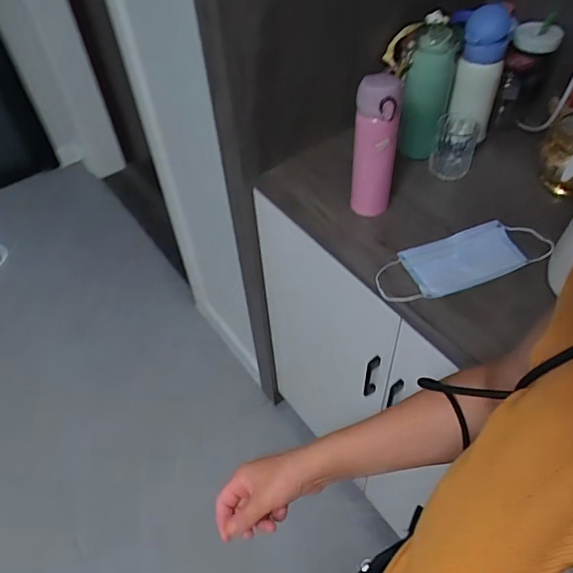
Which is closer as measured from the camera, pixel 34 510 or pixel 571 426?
pixel 571 426

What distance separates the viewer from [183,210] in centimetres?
146.8

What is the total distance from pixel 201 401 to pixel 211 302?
34.7 cm

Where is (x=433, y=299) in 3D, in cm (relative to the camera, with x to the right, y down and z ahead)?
(20.4, 1.8, 70.0)

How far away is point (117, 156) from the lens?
236.1cm

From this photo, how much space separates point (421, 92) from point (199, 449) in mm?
1410

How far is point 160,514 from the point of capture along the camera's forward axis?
1.815 m

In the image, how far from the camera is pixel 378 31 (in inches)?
36.34

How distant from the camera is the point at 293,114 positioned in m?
1.058

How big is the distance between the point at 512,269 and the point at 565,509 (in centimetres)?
54.1

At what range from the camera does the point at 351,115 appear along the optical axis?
1.117m

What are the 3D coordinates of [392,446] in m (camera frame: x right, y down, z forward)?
(0.105, 0.159, 0.502)

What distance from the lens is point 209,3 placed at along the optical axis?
70.4 centimetres

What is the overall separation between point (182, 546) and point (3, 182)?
70.28 inches

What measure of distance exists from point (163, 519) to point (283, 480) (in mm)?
1516

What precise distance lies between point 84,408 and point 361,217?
4.563ft

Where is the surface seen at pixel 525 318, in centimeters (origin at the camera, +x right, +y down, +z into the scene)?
(32.1, 4.3, 68.1)

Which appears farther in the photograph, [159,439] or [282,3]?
[159,439]

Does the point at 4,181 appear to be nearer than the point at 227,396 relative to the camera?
No

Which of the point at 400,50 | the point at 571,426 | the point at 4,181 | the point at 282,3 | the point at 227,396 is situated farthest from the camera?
the point at 4,181

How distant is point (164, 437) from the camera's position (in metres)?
1.793

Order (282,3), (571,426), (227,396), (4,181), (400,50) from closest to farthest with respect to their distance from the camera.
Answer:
(571,426) → (282,3) → (400,50) → (227,396) → (4,181)

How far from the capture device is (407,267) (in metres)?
0.736
